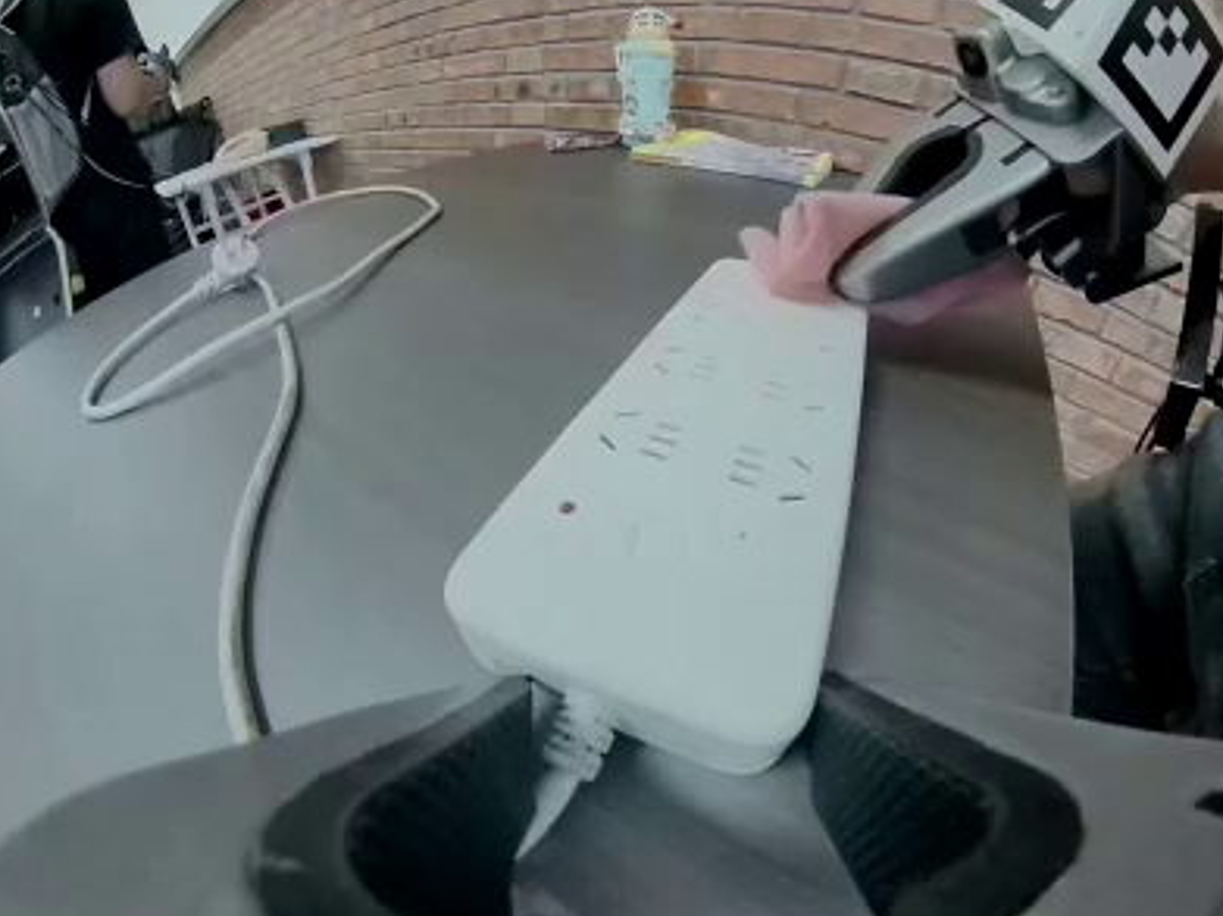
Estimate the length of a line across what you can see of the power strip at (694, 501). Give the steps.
True span ≈ 7.4 cm
Endpoints: (553, 444), (840, 561)
Apparent span = √((840 − 553)² + (561 − 444)²) = 310 px
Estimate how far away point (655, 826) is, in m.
0.087
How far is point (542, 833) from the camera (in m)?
0.087
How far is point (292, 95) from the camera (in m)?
1.314
